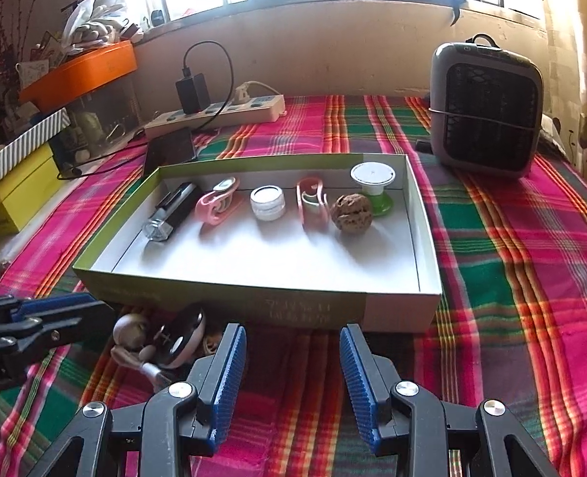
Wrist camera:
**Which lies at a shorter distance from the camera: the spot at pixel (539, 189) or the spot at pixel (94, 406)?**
the spot at pixel (94, 406)

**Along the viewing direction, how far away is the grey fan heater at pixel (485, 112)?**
8.6 inches

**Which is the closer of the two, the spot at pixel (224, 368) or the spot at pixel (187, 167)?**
the spot at pixel (224, 368)

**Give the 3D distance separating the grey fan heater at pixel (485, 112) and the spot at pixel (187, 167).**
11.4 inches

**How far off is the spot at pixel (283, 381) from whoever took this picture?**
5.6 inches

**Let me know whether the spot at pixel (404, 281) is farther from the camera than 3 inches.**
yes

